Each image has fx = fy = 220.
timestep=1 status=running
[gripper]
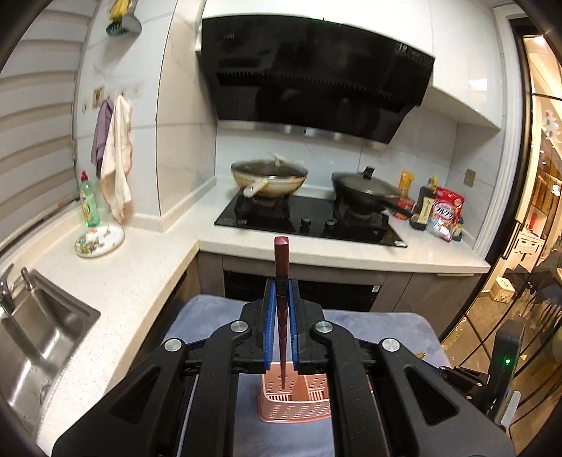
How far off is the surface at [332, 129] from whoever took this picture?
around 0.962 m
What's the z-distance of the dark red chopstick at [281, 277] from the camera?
around 0.116 m
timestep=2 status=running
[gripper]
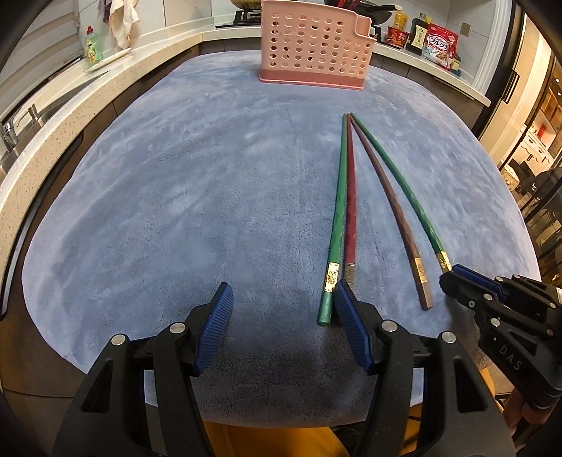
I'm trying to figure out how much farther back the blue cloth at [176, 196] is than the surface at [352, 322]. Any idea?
around 0.073 m
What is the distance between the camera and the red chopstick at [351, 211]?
around 0.160 m
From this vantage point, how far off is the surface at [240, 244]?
around 0.140 m
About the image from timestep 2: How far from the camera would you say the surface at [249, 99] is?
around 0.248 m
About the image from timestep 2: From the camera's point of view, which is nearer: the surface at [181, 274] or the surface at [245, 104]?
the surface at [181, 274]
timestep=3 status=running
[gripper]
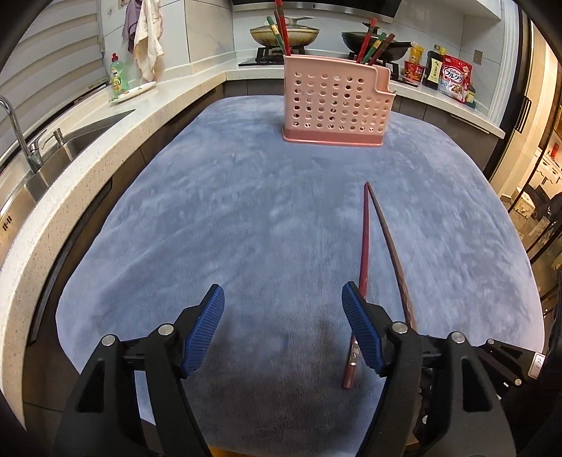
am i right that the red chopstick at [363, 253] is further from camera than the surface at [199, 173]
no
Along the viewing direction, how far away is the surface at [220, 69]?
around 0.657 m
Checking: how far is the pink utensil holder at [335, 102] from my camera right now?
around 0.288 m
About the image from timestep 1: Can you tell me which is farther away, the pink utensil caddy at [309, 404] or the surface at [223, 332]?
the pink utensil caddy at [309, 404]
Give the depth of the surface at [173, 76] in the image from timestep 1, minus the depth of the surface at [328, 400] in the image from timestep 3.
0.390 m
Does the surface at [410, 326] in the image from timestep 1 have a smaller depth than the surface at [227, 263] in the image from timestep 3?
no
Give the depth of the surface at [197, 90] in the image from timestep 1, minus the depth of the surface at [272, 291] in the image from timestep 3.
0.526 m
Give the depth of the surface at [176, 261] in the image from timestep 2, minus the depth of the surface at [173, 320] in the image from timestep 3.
-0.027 m
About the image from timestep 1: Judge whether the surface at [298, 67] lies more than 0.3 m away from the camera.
yes
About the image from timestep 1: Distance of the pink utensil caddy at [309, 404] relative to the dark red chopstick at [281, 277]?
around 0.224 m
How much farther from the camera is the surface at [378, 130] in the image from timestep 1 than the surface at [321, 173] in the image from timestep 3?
0.629 m
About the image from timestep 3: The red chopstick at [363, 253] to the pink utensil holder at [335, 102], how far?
around 0.236 m
